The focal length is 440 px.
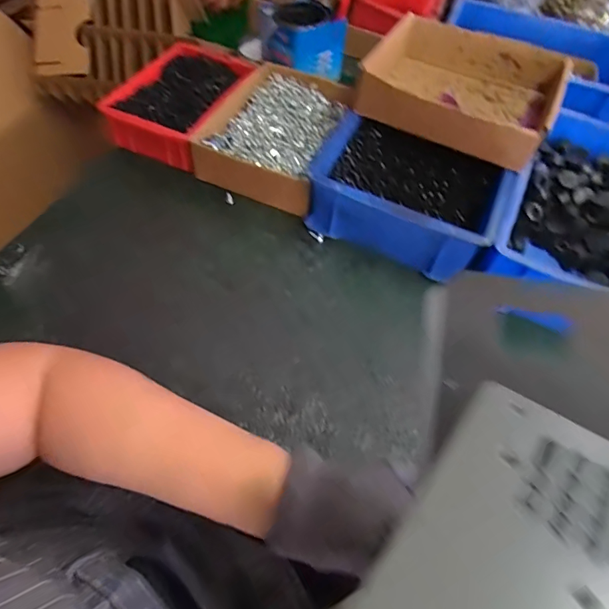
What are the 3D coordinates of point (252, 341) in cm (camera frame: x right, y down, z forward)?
(-5.3, 3.7, 44.9)

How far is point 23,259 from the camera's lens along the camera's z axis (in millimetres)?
473

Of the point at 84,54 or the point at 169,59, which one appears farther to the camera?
the point at 84,54

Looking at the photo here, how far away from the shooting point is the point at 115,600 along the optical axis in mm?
333

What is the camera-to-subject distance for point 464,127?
1.550 ft

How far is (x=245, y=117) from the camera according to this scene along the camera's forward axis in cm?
60.1

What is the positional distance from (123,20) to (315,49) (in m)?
0.414

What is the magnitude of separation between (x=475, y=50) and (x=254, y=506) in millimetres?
620

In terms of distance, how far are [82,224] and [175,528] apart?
0.370m

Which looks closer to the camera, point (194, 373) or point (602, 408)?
point (602, 408)

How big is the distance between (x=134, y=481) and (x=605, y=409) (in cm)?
28.1

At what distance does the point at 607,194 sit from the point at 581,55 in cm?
34.0

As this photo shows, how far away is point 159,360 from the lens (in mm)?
424

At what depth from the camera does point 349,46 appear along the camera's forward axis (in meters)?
0.688

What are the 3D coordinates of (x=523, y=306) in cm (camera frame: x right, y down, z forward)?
(10.1, 0.1, 20.5)

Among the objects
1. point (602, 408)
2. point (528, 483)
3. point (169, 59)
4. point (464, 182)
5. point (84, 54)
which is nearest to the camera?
point (528, 483)

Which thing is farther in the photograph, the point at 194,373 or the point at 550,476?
the point at 194,373

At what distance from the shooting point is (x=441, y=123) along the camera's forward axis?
0.485 m

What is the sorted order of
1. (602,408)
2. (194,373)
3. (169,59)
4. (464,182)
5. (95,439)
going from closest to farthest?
1. (602,408)
2. (95,439)
3. (194,373)
4. (464,182)
5. (169,59)

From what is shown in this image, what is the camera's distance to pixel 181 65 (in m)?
0.630

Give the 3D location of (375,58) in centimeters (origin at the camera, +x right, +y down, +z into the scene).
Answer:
(8.5, -29.3, 53.1)

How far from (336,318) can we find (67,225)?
0.350 m

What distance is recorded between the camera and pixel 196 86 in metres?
0.601
